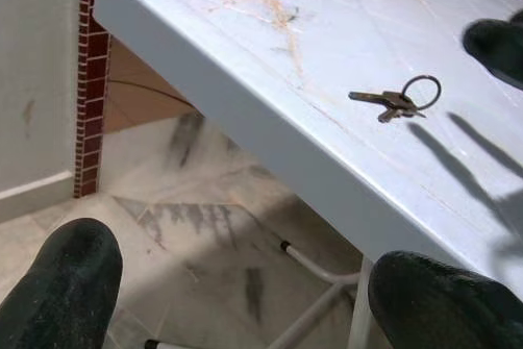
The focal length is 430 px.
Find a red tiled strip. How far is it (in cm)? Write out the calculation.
Pixel: (93, 36)
Opposite edges: (77, 90), (105, 91)
Span in pixels = √((105 - 77)² + (91 - 90)²) = 28 px
True span ≈ 5.7 cm
Depth = focal length × true span / span in pixels = 430 × 5.7 / 28 = 87.5 cm
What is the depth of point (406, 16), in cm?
47.6
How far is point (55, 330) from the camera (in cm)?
6.5
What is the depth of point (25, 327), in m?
0.061
